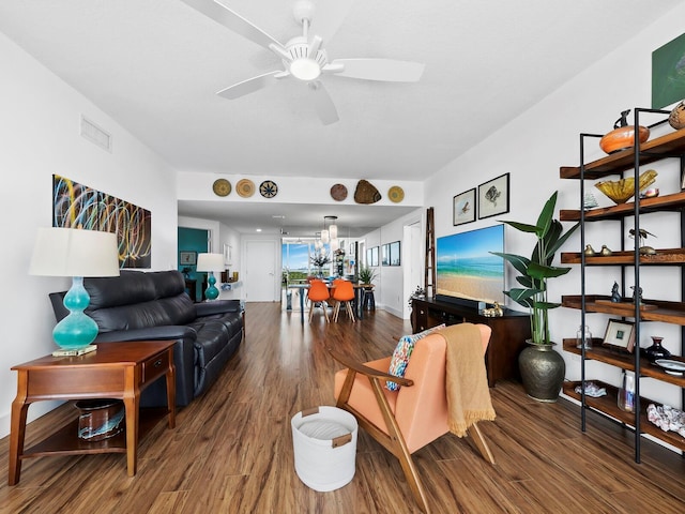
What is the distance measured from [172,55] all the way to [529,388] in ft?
12.3

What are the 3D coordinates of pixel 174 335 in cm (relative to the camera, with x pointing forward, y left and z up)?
(229, 124, -58)

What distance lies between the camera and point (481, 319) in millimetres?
2873

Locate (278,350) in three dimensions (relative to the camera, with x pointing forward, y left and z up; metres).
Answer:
(4.03, 0.83, -1.22)

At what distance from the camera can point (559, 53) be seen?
85.6 inches

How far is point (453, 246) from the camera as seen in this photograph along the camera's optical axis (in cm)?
423

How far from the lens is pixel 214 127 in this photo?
11.1 feet

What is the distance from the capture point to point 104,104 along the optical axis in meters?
2.89

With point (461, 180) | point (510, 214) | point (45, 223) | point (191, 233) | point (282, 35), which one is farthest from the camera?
point (191, 233)

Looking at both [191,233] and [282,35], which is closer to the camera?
[282,35]

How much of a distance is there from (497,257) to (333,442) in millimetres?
2632

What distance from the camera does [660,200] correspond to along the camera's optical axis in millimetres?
1620

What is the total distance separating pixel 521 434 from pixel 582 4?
2619 millimetres

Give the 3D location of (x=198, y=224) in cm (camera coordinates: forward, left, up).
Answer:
(705, 328, 74)

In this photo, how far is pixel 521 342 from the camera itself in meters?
2.84

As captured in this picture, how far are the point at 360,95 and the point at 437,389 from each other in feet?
7.94

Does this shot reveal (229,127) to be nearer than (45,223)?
No

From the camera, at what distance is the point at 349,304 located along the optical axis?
6246mm

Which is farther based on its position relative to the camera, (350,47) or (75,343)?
(350,47)

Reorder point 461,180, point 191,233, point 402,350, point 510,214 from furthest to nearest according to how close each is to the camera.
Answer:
point 191,233
point 461,180
point 510,214
point 402,350

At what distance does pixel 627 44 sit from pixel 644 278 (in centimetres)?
156

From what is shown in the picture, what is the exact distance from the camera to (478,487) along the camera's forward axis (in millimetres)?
1537

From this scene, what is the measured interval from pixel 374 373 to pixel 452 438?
37.5 inches
